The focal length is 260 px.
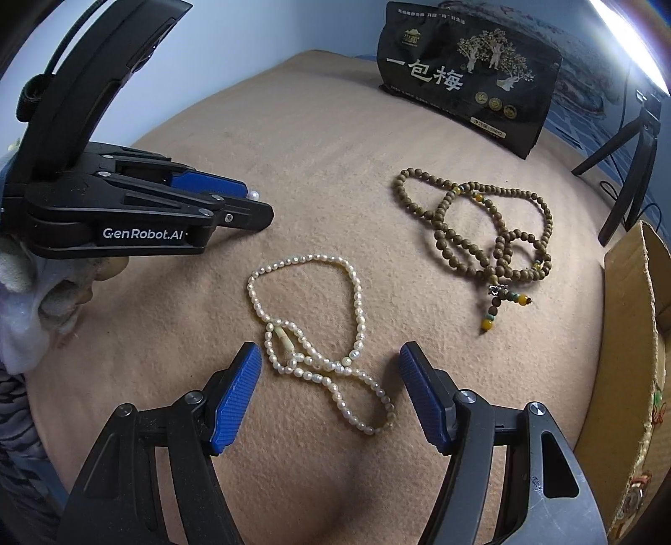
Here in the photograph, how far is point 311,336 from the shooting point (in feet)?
0.425

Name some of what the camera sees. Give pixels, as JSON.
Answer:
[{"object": "snack bag", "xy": [466, 71]}, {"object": "cardboard box", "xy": [629, 336]}, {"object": "wooden bead string", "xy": [482, 235]}, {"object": "pearl necklace", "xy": [319, 340]}]

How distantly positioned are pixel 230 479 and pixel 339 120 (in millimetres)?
314

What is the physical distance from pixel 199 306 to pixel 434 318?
0.446 feet

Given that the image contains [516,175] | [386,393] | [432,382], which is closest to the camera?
[432,382]

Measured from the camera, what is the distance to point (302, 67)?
0.371m

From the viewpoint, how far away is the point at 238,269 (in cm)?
15.3

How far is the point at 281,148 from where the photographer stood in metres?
0.217

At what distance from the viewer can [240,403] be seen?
86mm

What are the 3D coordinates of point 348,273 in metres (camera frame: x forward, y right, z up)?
(0.146, 0.010, 0.003)

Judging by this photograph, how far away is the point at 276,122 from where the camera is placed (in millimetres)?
246

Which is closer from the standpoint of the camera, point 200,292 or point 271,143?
point 200,292

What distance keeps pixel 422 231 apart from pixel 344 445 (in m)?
0.134

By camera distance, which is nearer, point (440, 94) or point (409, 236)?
point (409, 236)

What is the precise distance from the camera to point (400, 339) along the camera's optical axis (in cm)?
12.5

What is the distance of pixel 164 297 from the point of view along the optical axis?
0.146m

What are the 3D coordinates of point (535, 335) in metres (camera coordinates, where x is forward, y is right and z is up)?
(0.117, 0.125, -0.035)

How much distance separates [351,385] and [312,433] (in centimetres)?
3.0
